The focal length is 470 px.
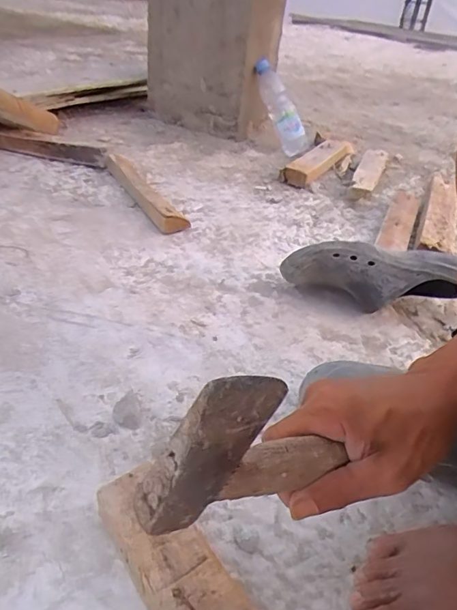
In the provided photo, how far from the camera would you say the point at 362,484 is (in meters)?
0.279

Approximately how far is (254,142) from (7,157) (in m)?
0.606

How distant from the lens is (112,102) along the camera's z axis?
4.589 ft

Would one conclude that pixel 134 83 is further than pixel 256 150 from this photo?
Yes

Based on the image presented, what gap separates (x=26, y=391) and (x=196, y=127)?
3.040ft

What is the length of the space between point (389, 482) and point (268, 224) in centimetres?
63.5

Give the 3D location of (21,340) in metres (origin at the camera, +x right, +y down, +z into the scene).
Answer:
(-0.252, 0.044, 0.571)

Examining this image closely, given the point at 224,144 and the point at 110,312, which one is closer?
the point at 110,312

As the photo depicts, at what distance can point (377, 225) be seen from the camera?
914 millimetres

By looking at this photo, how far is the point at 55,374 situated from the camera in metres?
0.527

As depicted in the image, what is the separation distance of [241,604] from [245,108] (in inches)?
43.94

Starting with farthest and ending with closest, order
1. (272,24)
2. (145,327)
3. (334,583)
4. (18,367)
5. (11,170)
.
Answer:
1. (272,24)
2. (11,170)
3. (145,327)
4. (18,367)
5. (334,583)

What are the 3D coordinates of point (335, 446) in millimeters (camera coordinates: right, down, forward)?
(65, 85, 282)

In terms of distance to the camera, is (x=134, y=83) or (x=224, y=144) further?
(x=134, y=83)

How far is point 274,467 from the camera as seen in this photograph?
0.814ft

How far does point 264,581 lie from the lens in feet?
1.238

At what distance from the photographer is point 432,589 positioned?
354mm

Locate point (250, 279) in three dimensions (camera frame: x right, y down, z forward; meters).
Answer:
(0.034, -0.039, 0.720)

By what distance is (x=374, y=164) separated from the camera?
3.546 feet

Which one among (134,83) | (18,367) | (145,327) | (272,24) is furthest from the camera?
(134,83)

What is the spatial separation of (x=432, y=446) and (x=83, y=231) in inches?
26.13

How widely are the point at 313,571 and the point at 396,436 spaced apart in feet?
0.596

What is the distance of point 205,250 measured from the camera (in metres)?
0.782
